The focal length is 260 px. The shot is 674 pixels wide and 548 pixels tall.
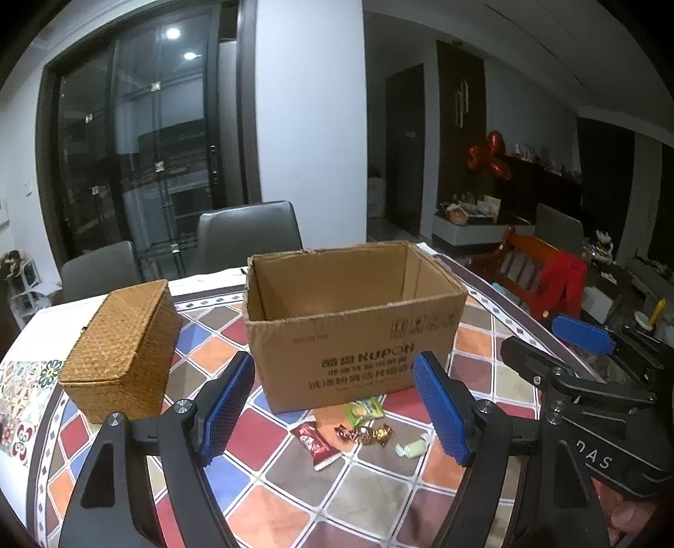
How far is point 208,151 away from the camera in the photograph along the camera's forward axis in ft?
3.814

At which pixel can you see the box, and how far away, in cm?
(354, 333), 24.2 cm

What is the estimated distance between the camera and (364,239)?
1.576 meters

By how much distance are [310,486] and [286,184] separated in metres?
1.340

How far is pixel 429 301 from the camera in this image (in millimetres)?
243

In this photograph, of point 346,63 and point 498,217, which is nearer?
point 346,63

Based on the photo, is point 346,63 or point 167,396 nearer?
point 167,396

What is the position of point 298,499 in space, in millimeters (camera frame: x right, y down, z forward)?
(-36, 218, 198)

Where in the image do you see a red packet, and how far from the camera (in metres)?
[314,439], 0.248 metres

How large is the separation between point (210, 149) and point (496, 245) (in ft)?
8.948

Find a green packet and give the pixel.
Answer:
[365, 410]

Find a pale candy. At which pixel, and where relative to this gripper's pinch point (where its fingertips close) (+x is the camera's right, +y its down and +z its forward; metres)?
(413, 448), offset (0.089, 0.145, 0.109)

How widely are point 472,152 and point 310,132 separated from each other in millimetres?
1863

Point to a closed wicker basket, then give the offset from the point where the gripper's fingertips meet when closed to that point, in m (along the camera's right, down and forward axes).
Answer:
(122, 354), offset (-0.276, 0.054, 0.116)

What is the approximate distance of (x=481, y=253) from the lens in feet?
7.990

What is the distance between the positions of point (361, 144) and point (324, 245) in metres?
0.636

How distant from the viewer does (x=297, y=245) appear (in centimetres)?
93.6

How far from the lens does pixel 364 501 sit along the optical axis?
19.5cm

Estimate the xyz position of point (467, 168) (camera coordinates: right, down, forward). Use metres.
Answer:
(1.406, -1.246, 2.266)

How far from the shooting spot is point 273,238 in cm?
91.2

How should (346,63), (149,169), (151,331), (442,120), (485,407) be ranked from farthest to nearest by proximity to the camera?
(442,120) → (149,169) → (346,63) → (151,331) → (485,407)

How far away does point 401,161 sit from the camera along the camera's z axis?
9.744 feet
